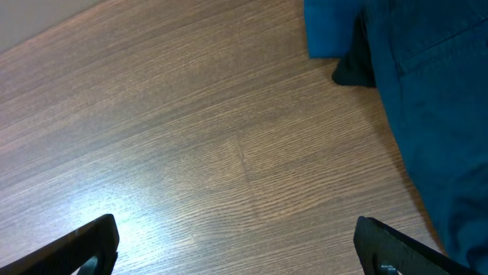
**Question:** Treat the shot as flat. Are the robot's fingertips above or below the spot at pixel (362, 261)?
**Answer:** Above

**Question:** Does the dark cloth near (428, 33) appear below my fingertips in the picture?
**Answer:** No

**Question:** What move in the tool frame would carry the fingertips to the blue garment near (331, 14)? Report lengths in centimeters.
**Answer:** Right 10.0 cm, up 8.1 cm, forward 24.1 cm

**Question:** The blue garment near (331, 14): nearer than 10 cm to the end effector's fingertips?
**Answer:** No

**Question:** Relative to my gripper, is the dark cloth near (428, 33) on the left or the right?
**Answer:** Right

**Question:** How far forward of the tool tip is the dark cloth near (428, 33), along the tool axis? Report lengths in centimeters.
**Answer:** ~17.1 cm

